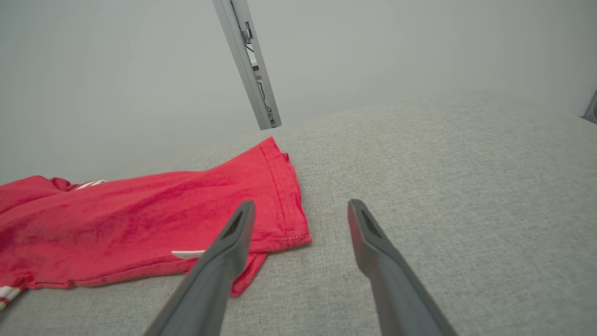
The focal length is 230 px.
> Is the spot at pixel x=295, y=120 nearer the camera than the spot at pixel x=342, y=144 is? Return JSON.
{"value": false}
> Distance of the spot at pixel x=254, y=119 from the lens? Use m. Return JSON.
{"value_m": 0.646}
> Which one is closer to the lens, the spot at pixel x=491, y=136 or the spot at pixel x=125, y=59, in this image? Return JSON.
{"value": "spot at pixel x=491, y=136"}
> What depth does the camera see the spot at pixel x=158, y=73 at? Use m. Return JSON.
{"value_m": 0.558}
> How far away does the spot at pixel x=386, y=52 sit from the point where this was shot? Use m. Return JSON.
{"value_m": 0.556}
